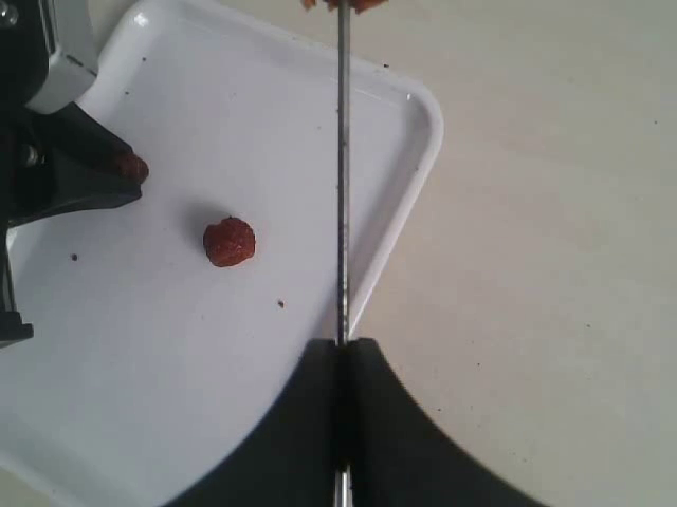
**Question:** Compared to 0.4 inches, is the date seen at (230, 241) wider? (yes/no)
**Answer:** Yes.

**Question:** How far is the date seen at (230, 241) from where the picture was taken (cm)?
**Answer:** 24.9 centimeters.

